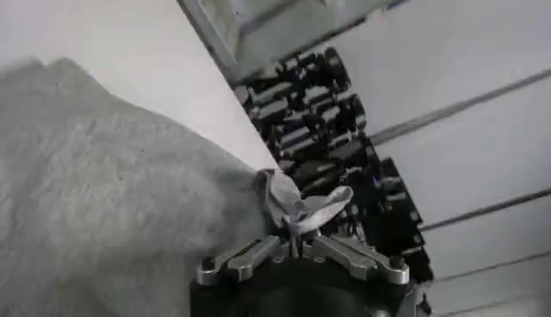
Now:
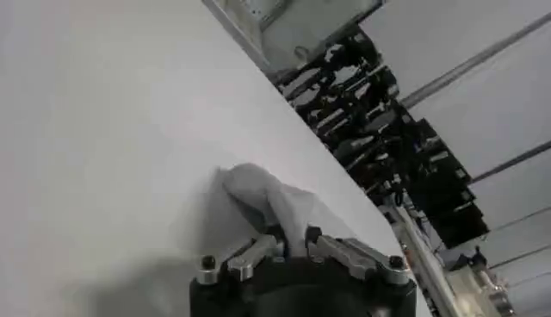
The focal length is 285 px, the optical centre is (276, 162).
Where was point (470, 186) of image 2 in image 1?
[422, 232]
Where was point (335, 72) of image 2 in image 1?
[306, 90]
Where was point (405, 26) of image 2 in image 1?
[384, 65]
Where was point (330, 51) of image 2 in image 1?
[304, 68]
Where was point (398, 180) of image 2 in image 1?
[354, 211]
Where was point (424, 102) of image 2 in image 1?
[393, 142]
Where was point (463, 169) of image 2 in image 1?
[417, 212]
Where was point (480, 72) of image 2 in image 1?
[447, 124]
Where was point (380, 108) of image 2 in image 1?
[348, 136]
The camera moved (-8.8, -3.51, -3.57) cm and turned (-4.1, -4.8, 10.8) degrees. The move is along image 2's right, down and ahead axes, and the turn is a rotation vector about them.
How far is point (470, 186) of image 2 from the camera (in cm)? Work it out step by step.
In image 1: (422, 232)
Lens distortion: small
Without the rotation = (422, 232) rotated by (4.1, 4.8, -10.8) degrees = (461, 182)
Shift in x = 461 - 470 = -9 px, too small to triangulate
Estimated depth ~ 258.2 cm
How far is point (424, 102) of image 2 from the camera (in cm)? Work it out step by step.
In image 1: (393, 142)
Lens distortion: small
Without the rotation = (393, 142) rotated by (4.1, 4.8, -10.8) degrees = (415, 95)
Shift in x = 415 - 424 = -9 px, too small to triangulate
Estimated depth ~ 190.0 cm
